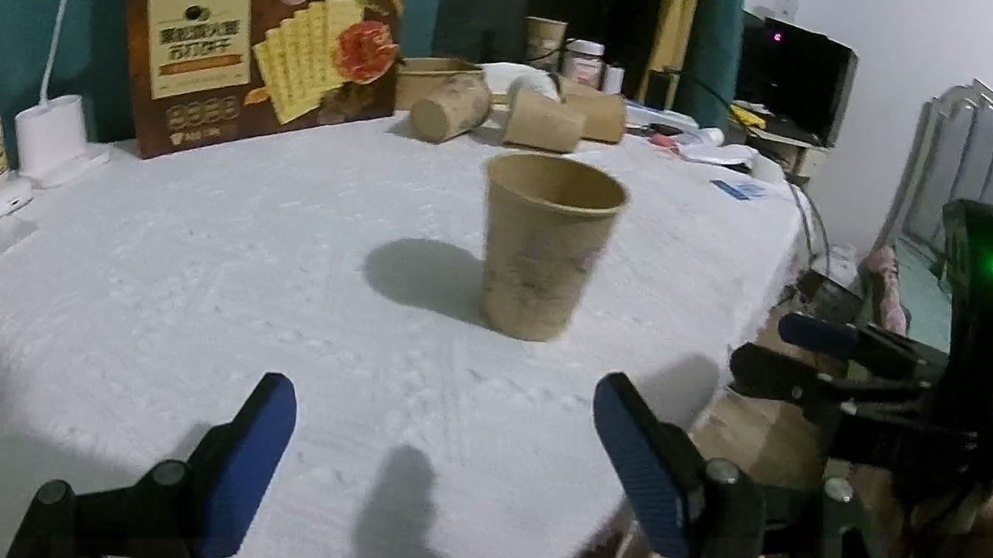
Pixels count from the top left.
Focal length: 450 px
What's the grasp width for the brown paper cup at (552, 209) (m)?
Around 0.057 m, I'd say.
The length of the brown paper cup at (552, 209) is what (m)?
It comes to about 0.099 m.
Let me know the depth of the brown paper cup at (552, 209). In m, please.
0.187 m, roughly.
